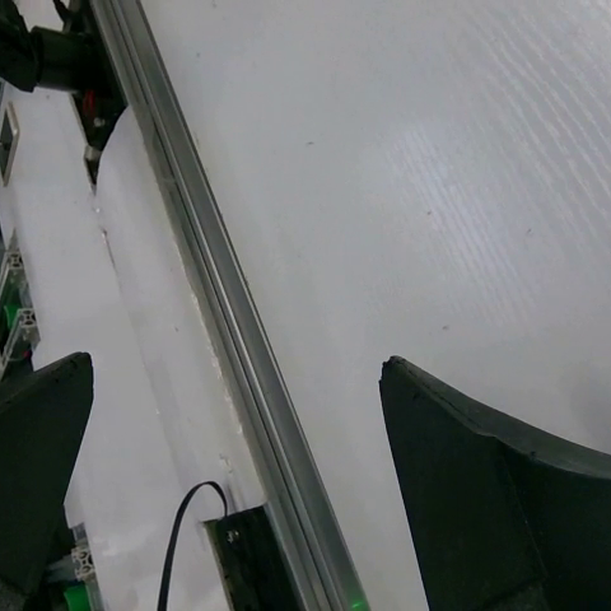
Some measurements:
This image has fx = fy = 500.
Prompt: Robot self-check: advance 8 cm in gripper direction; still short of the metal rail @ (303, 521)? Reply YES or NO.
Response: NO.

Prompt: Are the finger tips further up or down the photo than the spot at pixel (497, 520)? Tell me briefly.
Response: In the photo, the finger tips appear further up.

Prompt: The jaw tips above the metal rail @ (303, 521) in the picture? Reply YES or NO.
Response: YES.

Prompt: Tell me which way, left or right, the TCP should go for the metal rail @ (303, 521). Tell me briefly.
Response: Relative to the end effector, the metal rail @ (303, 521) falls on the right.

